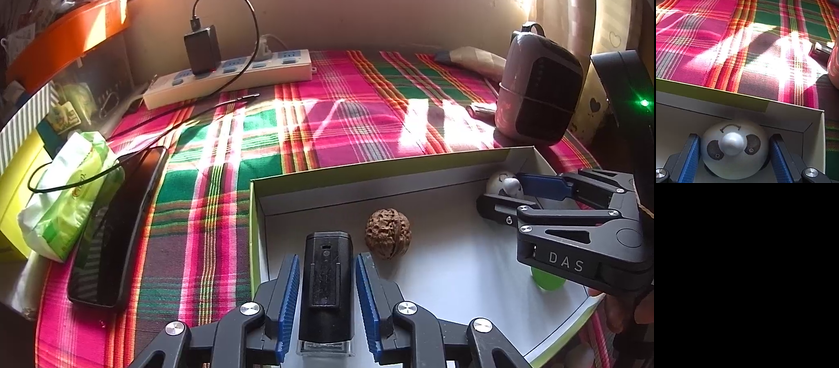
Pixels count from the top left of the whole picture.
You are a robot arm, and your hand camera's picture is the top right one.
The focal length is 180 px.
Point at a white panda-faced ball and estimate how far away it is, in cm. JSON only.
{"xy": [734, 160], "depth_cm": 10.4}
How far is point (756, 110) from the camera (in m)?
0.120
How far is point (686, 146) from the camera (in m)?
0.100
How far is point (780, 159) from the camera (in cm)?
8.9
